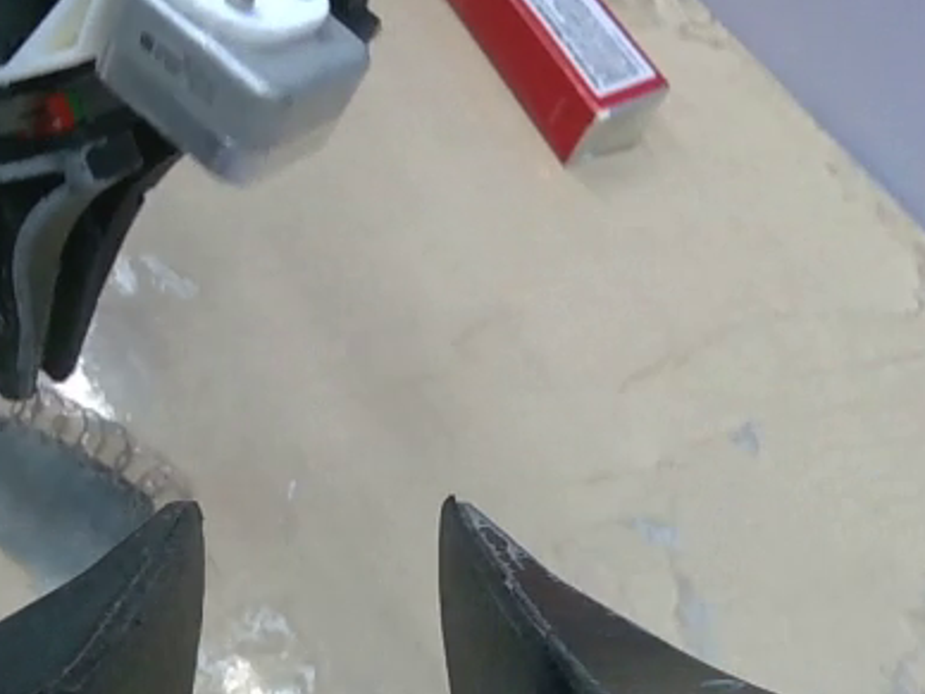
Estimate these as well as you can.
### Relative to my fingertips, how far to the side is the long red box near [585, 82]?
right: 130 mm

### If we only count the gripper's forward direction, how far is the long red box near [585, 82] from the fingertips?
341 mm

